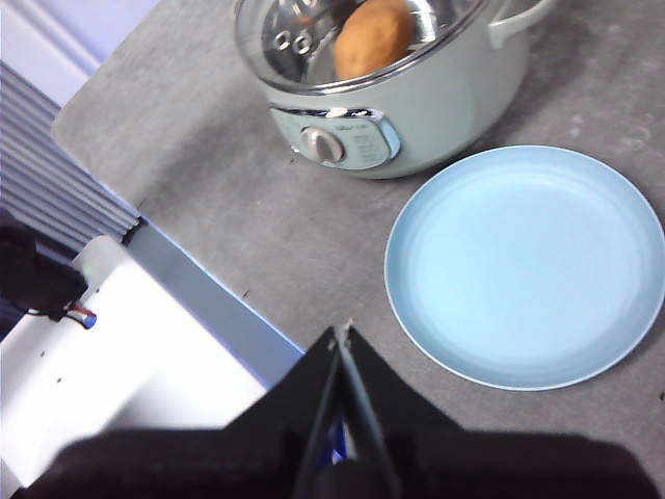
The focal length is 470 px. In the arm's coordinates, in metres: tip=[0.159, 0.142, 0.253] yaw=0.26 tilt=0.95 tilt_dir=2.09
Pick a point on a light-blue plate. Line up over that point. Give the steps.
Light-blue plate: at (525, 255)
Spot straight below the gripper: (454, 452)
Gap right in the picture ≈ 0.073 m
Gap up in the picture ≈ 0.142 m
Picture right, in the arm's axes = (cos(yaw), sin(yaw)) = (cos(0.26), sin(0.26)) = (0.966, 0.257)
Picture up, in the arm's axes = (-sin(yaw), cos(yaw)) = (-0.257, 0.966)
Move = gap right * picture right + gap up * picture up = 0.073 * (0.966, 0.257) + 0.142 * (-0.257, 0.966) = (0.034, 0.156) m
Goal = tip + move = (0.159, 0.142) + (0.034, 0.156) = (0.193, 0.298) m
Length of the move = sqrt(0.034^2 + 0.156^2) = 0.160 m
Lined up before the move (within 0.02 m)? 0.160 >= 0.02, so no
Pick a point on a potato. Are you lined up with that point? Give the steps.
Potato: at (375, 36)
Spot straight below the gripper: (454, 452)
Gap right in the picture ≈ -0.017 m
Gap up in the picture ≈ 0.321 m
Picture right, in the arm's axes = (cos(yaw), sin(yaw)) = (cos(0.26), sin(0.26)) = (0.966, 0.257)
Picture up, in the arm's axes = (-sin(yaw), cos(yaw)) = (-0.257, 0.966)
Move = gap right * picture right + gap up * picture up = -0.017 * (0.966, 0.257) + 0.321 * (-0.257, 0.966) = (-0.099, 0.306) m
Goal = tip + move = (0.159, 0.142) + (-0.099, 0.306) = (0.060, 0.448) m
Length of the move = sqrt((-0.099)^2 + 0.306^2) = 0.322 m
Lined up (within 0.02 m)? 0.322 >= 0.02, so no
